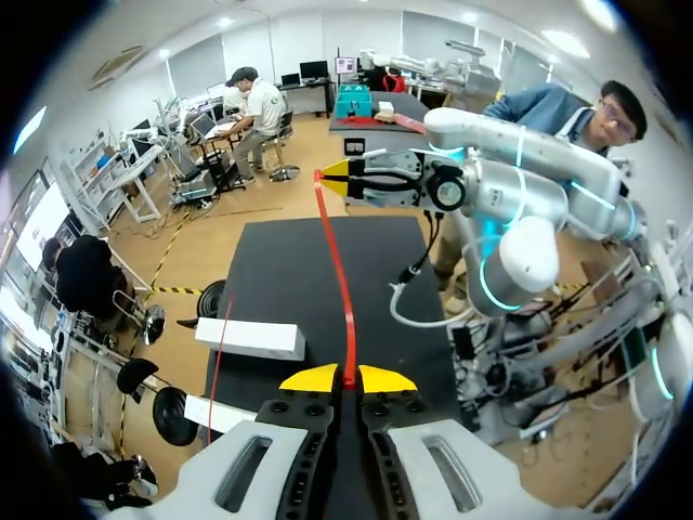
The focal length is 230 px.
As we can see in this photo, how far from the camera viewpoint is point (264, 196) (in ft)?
7.288

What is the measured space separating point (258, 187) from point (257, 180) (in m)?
0.185

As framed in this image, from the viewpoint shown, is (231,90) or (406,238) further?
(231,90)

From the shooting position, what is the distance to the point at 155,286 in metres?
1.576

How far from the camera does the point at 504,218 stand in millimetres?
275

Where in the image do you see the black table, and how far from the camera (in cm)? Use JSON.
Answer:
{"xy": [293, 272], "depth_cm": 72.2}

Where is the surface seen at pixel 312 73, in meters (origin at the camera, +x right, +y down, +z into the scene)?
(-0.719, -3.574, 3.032)

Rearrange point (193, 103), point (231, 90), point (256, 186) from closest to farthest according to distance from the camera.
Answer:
point (256, 186) → point (231, 90) → point (193, 103)

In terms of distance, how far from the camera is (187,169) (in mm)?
2014

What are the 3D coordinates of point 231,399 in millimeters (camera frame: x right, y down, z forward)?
(-324, 353, 481)

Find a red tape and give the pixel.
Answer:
(344,294)

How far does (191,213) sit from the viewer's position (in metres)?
2.142

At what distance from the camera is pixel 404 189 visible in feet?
0.939

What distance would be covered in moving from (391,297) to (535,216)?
47.4 cm

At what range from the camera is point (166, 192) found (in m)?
2.516

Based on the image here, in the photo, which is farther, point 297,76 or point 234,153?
point 297,76

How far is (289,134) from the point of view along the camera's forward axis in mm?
2029

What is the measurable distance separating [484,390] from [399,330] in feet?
3.064

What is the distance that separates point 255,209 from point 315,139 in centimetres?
170.7
